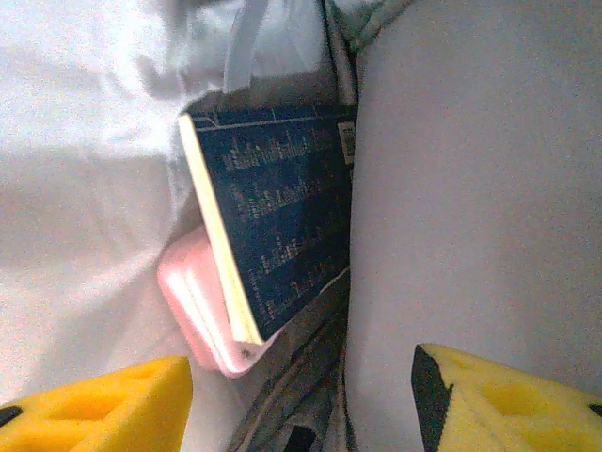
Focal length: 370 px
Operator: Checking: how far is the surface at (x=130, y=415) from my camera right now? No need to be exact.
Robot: About 6 cm from the camera.
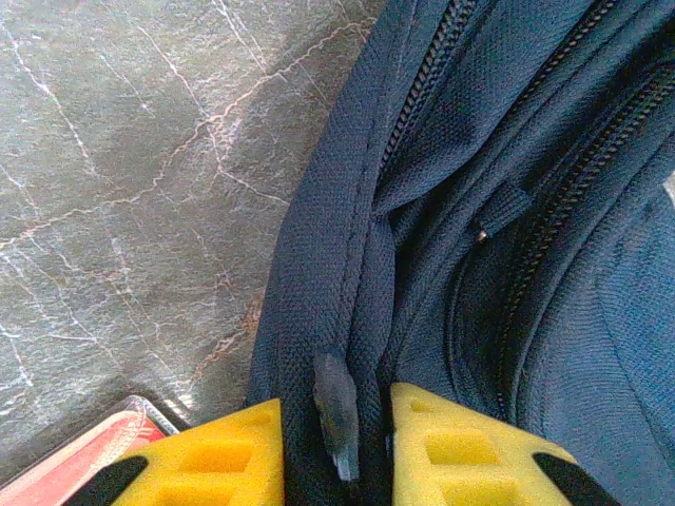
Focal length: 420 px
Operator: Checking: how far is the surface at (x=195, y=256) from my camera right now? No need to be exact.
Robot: About 11 cm from the camera.
